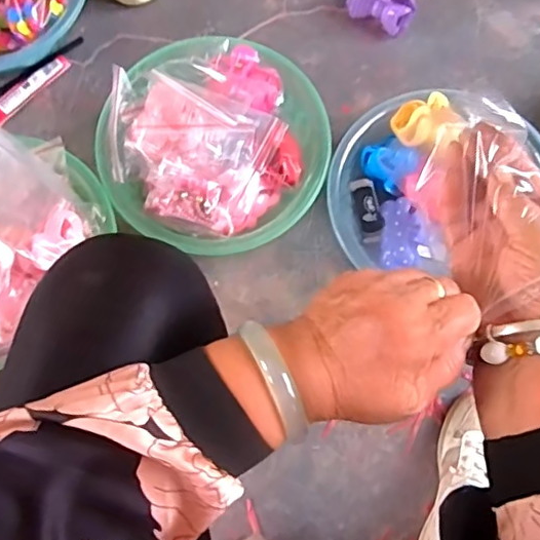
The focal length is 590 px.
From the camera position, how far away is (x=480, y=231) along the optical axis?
0.352 meters

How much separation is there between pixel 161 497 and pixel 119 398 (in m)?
0.055

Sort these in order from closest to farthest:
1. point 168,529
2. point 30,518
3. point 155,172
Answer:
point 30,518 → point 168,529 → point 155,172

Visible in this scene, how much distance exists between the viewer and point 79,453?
0.289 metres

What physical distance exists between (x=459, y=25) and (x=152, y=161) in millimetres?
430

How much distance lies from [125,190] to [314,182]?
19.8 cm

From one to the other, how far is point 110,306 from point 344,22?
52.7 centimetres

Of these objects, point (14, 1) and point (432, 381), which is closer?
point (432, 381)

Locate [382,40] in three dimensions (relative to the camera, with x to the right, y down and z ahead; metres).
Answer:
(0.140, -0.283, 0.738)

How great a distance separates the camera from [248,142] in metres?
0.593

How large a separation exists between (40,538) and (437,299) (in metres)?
0.231

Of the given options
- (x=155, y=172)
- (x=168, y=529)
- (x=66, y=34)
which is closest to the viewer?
(x=168, y=529)

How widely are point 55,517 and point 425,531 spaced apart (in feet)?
1.938

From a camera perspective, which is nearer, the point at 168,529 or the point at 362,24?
the point at 168,529

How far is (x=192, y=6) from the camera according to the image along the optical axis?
2.460 feet

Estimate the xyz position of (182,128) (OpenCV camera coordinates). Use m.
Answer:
(-0.089, -0.143, 0.611)

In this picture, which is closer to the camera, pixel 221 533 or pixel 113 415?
pixel 113 415

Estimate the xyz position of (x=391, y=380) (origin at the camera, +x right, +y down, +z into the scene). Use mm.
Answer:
(64, 58, 302)

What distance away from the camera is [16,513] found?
278 mm

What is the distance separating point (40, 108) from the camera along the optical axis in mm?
720

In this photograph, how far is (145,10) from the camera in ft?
2.468

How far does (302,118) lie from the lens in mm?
650

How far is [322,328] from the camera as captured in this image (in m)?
0.326
